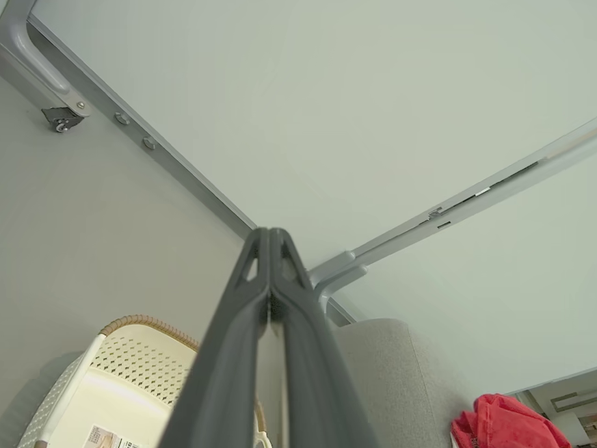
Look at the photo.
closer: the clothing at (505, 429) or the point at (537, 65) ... clothing at (505, 429)
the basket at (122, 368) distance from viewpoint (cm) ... 47.2
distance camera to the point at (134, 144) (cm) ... 79.3
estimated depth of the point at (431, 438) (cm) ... 56.1
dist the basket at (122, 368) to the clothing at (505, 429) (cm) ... 59.2
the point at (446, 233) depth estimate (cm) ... 94.0
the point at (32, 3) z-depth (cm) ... 50.7
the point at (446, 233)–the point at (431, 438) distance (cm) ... 52.8
